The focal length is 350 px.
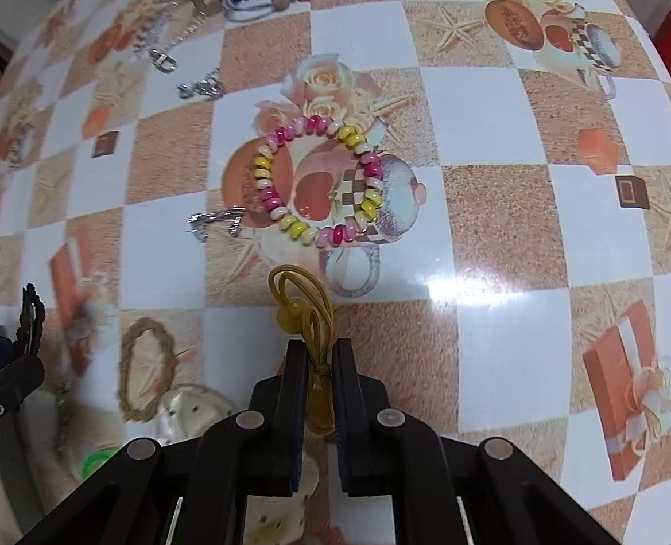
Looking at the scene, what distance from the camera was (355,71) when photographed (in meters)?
0.186

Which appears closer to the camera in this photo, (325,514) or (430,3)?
(325,514)

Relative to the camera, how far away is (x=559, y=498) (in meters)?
0.045

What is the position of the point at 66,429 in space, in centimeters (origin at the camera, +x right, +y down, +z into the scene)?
(-19.9, 12.1, 18.8)

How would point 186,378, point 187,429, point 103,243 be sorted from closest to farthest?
1. point 187,429
2. point 186,378
3. point 103,243

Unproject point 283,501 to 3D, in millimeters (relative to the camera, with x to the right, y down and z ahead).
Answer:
(-21, 100, 129)

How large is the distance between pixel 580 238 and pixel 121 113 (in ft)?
1.036

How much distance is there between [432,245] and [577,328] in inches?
3.57

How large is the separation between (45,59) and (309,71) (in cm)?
35.9

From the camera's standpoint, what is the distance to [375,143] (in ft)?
0.586

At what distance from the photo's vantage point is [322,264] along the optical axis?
175 millimetres

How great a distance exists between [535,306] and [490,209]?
54mm

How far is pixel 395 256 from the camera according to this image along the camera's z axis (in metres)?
0.170

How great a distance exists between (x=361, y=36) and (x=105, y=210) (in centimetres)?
20.7

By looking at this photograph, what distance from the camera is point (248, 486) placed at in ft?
0.202

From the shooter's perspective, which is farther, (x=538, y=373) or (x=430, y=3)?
(x=430, y=3)

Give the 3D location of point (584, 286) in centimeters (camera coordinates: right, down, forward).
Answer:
(13.1, 0.8, 15.3)

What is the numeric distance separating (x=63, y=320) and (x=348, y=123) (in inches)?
9.27

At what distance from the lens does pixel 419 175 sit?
0.173 m

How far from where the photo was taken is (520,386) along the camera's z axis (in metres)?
0.152

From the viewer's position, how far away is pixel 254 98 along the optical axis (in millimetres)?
194

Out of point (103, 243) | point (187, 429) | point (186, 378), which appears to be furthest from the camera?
point (103, 243)

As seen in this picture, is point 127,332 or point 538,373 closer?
point 538,373
